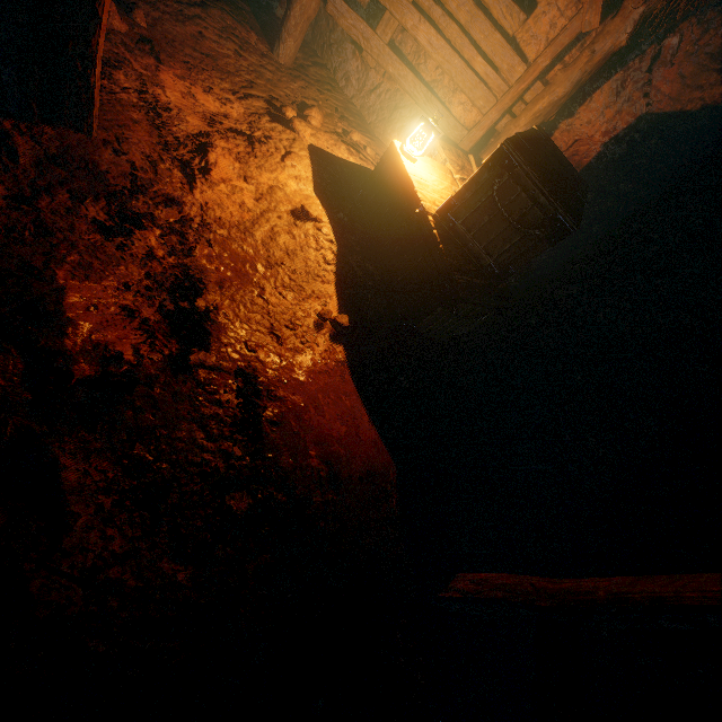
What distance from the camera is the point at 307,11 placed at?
504 centimetres

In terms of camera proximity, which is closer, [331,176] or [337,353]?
[337,353]

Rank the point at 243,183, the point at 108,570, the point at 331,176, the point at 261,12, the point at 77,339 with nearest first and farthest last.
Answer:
1. the point at 108,570
2. the point at 77,339
3. the point at 243,183
4. the point at 331,176
5. the point at 261,12

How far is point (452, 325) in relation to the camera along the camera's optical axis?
4055 mm

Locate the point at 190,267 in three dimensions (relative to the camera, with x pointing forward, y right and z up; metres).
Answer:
(2.98, -1.41, 0.77)

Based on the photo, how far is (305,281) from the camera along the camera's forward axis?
3.66 metres

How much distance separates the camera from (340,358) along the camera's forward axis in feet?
11.4

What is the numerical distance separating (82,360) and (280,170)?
294 cm

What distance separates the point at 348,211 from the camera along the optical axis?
4.16 metres

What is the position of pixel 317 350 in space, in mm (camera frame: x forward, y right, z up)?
(3371, -406, 100)

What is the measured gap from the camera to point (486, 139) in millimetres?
5977

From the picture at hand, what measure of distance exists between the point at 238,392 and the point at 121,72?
134 inches

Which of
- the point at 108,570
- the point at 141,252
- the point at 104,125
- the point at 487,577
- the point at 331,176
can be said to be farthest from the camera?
the point at 331,176

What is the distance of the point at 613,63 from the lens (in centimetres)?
493

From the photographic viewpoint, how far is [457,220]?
354 cm

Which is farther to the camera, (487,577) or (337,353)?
(337,353)

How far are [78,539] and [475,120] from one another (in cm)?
675

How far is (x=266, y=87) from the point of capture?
493cm

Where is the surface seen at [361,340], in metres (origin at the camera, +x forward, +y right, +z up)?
(3.76, 0.01, 0.22)

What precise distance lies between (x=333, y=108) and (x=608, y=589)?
21.8 feet

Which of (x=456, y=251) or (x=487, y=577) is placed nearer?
(x=487, y=577)

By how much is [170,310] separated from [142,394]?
2.22 feet

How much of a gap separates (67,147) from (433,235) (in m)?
3.06
